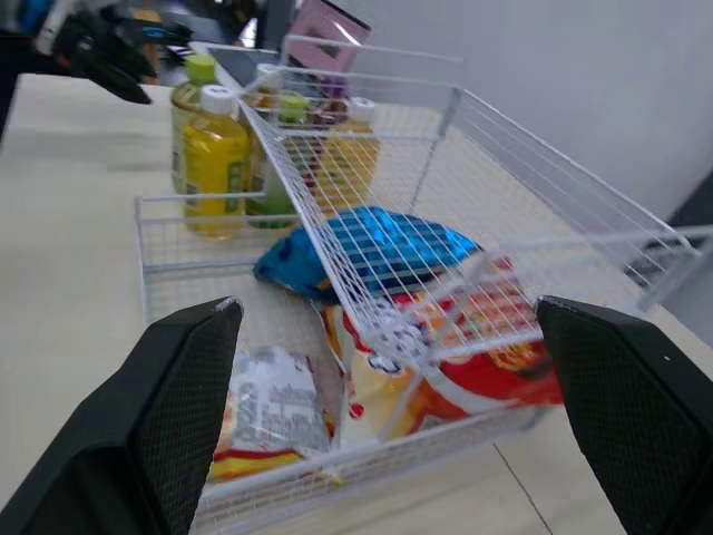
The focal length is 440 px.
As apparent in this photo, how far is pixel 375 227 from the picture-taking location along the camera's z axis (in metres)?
0.391

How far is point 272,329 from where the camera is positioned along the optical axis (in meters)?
0.431

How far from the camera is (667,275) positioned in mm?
243

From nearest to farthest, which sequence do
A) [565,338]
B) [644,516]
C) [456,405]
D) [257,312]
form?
[644,516], [565,338], [456,405], [257,312]

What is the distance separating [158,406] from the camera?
0.061 metres

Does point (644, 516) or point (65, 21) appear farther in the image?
point (65, 21)

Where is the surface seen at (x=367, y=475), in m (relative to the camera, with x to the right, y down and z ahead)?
(0.007, 0.160, 0.340)

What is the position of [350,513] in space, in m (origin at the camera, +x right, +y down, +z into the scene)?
(-0.005, 0.181, 0.323)

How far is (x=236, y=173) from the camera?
0.457m

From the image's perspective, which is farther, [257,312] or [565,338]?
[257,312]

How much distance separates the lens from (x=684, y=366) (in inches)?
2.60

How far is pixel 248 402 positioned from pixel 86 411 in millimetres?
285

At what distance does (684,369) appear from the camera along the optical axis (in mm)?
65

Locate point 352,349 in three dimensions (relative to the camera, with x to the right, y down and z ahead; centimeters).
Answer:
(-0.4, 6.8, 37.6)

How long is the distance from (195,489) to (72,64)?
58.6cm

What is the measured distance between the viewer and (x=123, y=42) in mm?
510

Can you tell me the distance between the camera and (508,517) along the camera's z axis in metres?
0.353

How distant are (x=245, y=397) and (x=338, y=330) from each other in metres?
0.105

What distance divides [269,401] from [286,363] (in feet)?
0.127

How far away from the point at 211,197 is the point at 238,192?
0.041 metres

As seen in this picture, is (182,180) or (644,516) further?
(182,180)

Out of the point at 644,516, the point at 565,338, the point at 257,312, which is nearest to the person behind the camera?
the point at 644,516

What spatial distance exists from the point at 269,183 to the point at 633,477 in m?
0.463
